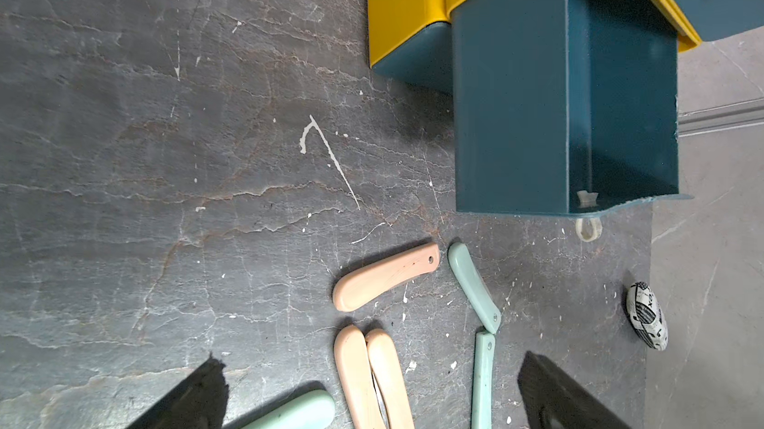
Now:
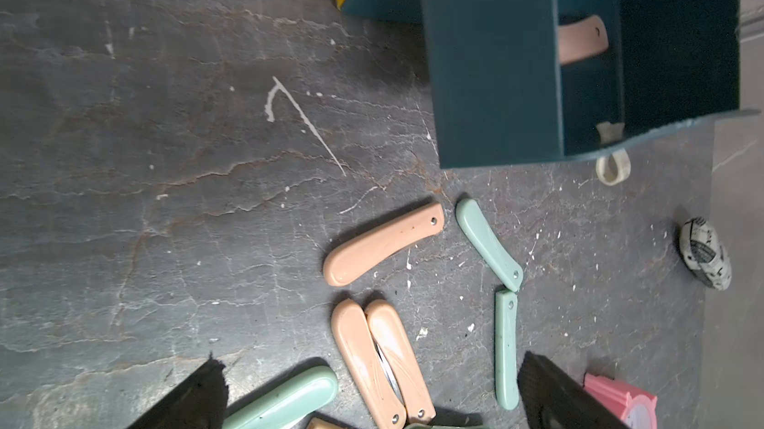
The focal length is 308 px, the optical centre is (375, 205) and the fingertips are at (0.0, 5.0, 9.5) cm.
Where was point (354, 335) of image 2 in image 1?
[354, 361]
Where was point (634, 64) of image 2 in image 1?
[600, 148]
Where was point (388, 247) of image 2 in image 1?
[391, 279]
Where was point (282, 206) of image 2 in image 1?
[303, 231]
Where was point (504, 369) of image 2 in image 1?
[480, 409]
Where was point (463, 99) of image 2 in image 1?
[486, 162]
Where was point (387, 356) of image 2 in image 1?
[380, 386]
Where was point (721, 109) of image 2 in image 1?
[667, 192]
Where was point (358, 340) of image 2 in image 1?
[357, 366]
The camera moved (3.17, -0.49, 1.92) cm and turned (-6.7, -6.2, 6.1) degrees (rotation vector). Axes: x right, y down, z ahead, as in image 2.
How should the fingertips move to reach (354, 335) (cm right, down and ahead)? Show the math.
In image 1: (354, 361)
Lens distortion: small
Without the rotation = (354, 361) rotated by (6.7, 6.2, -6.1) degrees = (402, 318)
Parallax in x = 402 − 354 = 48 px
Pixels from centre = 402 − 375 = 27 px
Depth = (focal length × move right − pixels from centre × move ahead) ÷ parallax = (308 × 3.17 − 27 × 1.92) ÷ 48 = (976.36 − 51.84) ÷ 48 = 924.52 ÷ 48 = 19.3 cm
Right of the camera ≈ -1.3 cm
Down from the camera ≈ 7.6 cm
Offset = (right, down, depth) − fingertips = (-1.3, 7.6, 19.3) − (0.0, 5.0, 9.5) = (-1.3, 2.6, 9.8) cm
Between the fingers? no
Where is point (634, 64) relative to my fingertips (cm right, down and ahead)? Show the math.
In image 1: (600, 148)
Lens distortion: small
Without the rotation = (600, 148) rotated by (6.7, 6.2, -6.1) degrees = (655, 73)
Parallax in x = 655 − 634 = 21 px
Pixels from centre = 655 − 375 = 280 px
Depth = (focal length × move right − pixels from centre × move ahead) ÷ parallax = (308 × 3.17 − 280 × 1.92) ÷ 21 = (976.36 − 537.6) ÷ 21 = 438.76 ÷ 21 = 20.9 cm
Right of the camera ≈ 17.6 cm
Down from the camera ≈ -9.0 cm
Offset = (right, down, depth) − fingertips = (17.6, -9.0, 20.9) − (0.0, 5.0, 9.5) = (17.6, -14.0, 11.4) cm
Between the fingers? no
